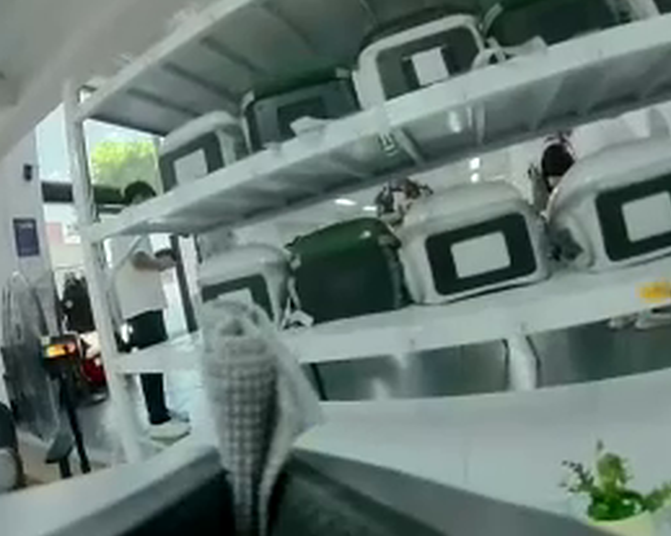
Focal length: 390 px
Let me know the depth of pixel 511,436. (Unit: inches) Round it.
About 39in.

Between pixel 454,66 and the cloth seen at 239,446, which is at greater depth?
Pixel 454,66 is farther.

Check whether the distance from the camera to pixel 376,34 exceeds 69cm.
yes

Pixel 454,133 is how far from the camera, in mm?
The depth is 1010mm.

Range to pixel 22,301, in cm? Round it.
Depth: 141cm.

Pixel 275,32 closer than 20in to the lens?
no

